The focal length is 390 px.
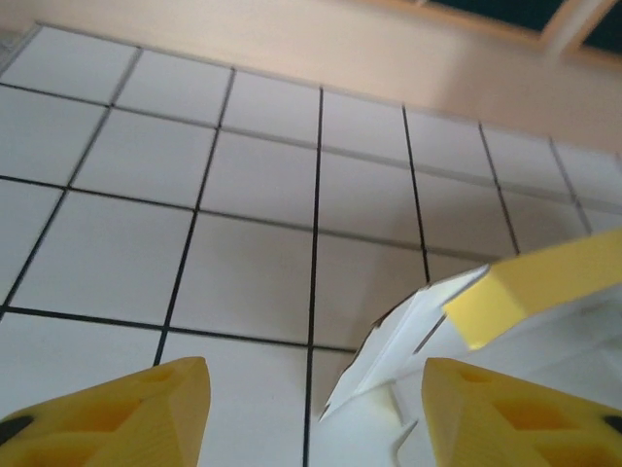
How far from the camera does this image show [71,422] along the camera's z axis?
6.4cm

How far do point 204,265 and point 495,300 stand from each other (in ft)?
0.656

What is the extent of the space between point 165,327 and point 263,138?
0.202 meters

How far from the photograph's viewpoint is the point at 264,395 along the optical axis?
0.814ft

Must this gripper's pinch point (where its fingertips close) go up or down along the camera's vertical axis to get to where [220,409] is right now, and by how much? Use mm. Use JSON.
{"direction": "down", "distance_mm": 74}

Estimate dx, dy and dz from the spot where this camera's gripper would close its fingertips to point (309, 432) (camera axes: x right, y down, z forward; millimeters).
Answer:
(-1, 90, 149)

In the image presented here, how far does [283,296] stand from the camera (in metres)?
0.290

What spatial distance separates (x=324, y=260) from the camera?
315 mm

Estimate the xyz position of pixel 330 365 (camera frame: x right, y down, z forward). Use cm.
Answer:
(1.5, 9.1, 26.9)

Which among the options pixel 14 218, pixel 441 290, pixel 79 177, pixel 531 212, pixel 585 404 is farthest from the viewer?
pixel 531 212

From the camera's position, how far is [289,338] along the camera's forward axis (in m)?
0.273

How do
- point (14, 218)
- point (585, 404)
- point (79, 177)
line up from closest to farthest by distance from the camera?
point (585, 404), point (14, 218), point (79, 177)

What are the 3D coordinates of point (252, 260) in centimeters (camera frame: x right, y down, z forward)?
(-4.4, 1.9, 30.0)

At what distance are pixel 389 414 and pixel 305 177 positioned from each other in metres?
0.210

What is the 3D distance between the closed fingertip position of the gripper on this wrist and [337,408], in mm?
179

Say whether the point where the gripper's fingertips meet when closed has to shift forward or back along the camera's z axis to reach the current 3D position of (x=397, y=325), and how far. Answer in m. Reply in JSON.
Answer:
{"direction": "forward", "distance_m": 0.090}

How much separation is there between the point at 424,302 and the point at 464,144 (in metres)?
0.325

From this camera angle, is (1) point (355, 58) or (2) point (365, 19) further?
(1) point (355, 58)

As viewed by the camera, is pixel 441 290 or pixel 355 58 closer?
pixel 441 290

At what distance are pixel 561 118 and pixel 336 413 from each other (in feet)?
1.424

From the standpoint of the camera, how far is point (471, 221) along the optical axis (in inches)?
14.87

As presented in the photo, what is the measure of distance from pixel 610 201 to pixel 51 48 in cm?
63.2

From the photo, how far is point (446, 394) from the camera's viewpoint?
0.261ft

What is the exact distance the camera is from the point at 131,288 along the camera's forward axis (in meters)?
0.266

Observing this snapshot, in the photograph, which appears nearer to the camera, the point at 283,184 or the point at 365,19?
the point at 283,184

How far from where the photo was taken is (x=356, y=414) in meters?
0.254

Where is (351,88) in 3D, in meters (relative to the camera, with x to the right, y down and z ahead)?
(0.048, -0.169, 0.439)
